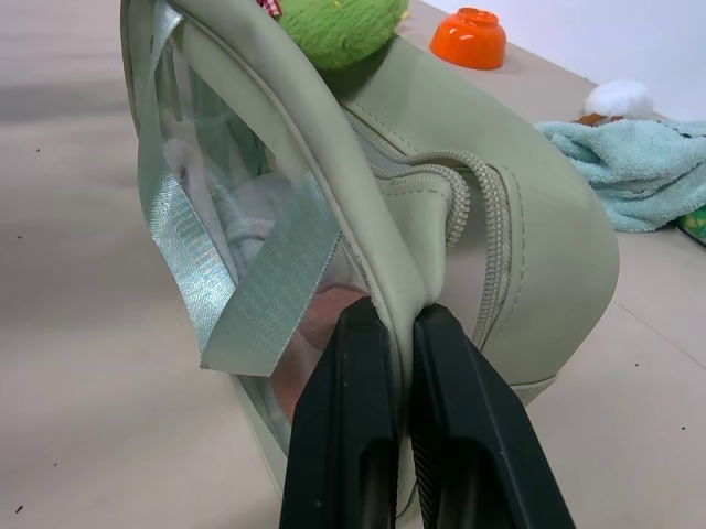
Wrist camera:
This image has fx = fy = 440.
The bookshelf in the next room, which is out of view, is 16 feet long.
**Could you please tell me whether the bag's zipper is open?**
Yes, the bag's zipper is open.

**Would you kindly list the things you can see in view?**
Zippered bag, gripper jaws, fuzzy toy, bowl-shaped object, towel, white fluffy item

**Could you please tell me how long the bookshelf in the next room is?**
The bookshelf in the next room is 16 feet long.

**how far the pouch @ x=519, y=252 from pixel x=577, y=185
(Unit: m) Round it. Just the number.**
0.03

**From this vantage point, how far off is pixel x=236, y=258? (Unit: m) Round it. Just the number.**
0.19

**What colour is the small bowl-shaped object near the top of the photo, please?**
The small bowl-shaped object is orange.

